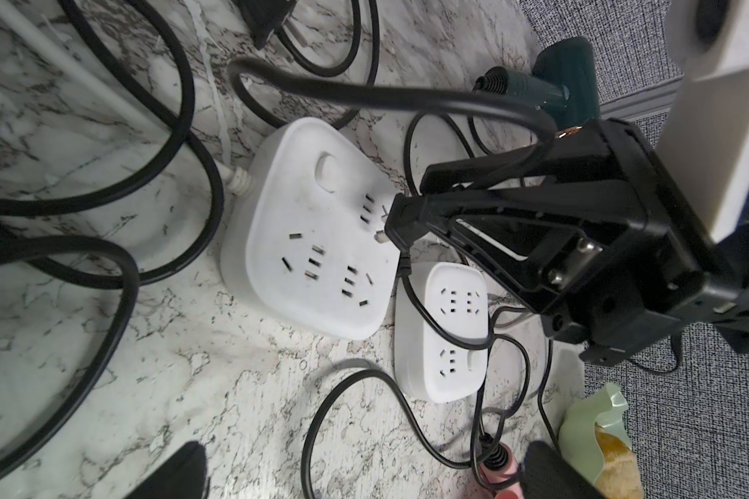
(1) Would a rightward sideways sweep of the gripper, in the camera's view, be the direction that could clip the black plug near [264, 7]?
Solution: no
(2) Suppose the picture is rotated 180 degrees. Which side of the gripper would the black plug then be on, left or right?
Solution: right
